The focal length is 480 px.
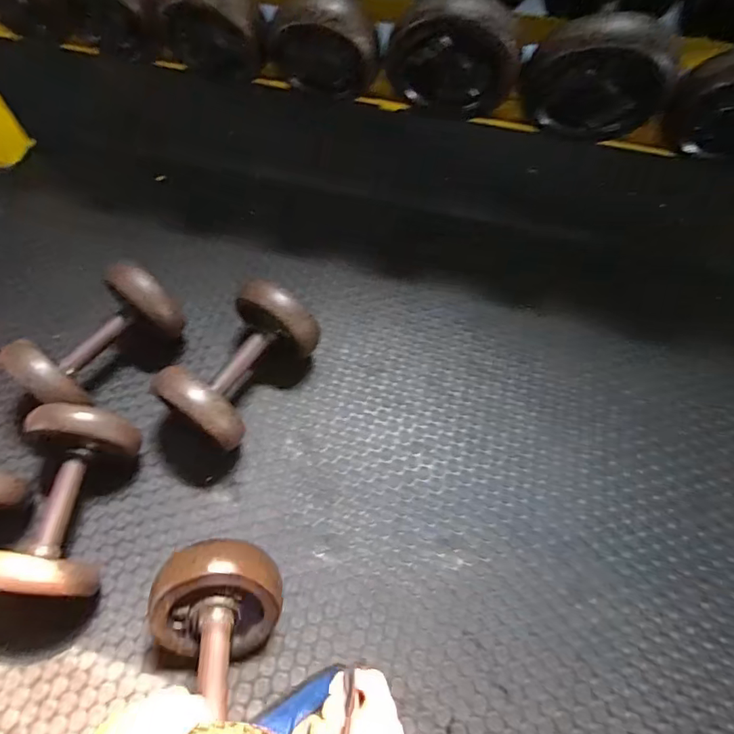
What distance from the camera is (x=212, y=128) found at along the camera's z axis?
33.25 inches

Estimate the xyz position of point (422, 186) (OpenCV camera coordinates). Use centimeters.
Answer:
(10.1, -33.6, 88.7)

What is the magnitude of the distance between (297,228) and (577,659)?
0.769m

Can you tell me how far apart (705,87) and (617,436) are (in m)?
0.463

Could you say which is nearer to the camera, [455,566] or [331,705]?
[331,705]

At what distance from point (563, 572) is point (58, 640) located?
0.638 metres

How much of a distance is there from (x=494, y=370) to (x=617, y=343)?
229 millimetres

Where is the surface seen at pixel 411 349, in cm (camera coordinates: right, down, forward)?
(7.0, -3.0, 79.7)

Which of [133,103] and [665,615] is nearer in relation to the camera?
[665,615]

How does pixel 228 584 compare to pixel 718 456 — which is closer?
pixel 228 584

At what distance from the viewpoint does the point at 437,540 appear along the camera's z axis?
26.67 inches

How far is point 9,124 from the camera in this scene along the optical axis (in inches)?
33.84

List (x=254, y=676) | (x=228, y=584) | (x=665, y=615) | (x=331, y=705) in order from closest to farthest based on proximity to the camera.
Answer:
(x=331, y=705)
(x=228, y=584)
(x=254, y=676)
(x=665, y=615)

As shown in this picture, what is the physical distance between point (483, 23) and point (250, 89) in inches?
16.69

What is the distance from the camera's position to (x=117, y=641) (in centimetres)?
58.7

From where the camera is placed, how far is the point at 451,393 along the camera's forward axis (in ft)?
2.528

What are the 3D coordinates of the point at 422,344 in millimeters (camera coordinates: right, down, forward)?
(88, -40, 803)

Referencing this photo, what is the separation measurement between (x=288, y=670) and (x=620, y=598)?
0.428 meters

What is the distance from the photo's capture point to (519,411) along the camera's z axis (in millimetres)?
764

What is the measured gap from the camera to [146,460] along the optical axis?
0.691 m

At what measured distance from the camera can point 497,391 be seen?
776 millimetres

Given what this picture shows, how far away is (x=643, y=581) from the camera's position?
0.671m

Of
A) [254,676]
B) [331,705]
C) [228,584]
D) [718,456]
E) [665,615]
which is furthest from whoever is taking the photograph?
[718,456]
